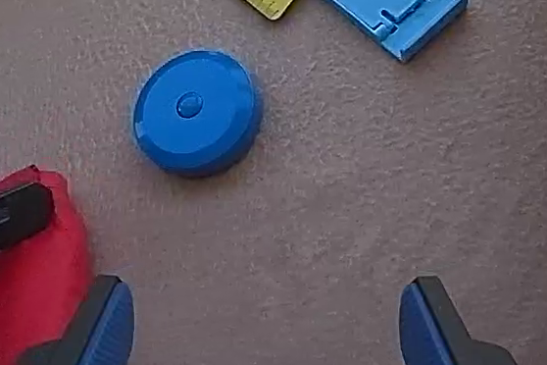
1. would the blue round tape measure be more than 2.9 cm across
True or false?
true
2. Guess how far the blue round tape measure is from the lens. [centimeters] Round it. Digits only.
23
